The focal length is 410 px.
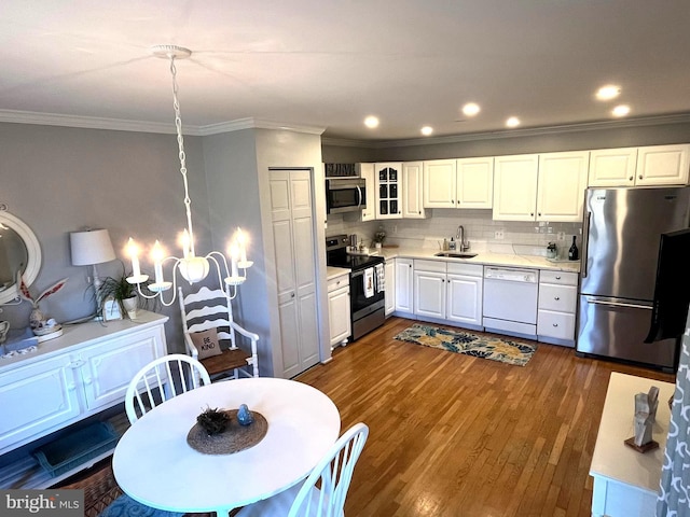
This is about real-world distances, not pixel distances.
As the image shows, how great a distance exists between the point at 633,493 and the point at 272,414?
5.07 feet

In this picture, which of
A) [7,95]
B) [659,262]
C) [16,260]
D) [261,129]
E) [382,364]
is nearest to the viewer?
[659,262]

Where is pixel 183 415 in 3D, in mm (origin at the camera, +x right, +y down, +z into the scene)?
(-823, 801, 2113)

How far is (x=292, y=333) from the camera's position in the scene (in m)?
4.00

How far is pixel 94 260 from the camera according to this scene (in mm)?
2957

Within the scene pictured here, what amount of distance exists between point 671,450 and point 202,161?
3.75 metres

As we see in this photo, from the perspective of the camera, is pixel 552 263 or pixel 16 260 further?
pixel 552 263

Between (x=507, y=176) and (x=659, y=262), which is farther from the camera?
(x=507, y=176)

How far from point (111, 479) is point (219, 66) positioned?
2461 mm

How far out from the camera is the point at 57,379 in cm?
261

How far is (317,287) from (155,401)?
1796mm

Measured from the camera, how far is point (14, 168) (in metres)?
2.74

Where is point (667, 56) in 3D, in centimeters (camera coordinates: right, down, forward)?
(148, -93, 189)

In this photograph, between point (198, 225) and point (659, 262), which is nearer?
point (659, 262)

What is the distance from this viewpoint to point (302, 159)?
389 centimetres

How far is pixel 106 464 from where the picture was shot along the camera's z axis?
291cm

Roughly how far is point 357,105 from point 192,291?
7.36ft

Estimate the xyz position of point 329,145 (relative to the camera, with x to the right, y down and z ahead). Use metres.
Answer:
(-0.19, -1.39, 5.12)

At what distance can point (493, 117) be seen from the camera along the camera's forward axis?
12.2 feet

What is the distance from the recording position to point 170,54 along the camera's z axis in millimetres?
1606

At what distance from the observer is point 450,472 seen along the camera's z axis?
271cm

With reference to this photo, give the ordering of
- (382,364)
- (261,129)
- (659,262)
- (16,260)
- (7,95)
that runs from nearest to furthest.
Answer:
(659,262) < (7,95) < (16,260) < (261,129) < (382,364)

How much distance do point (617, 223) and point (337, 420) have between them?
3.36 meters
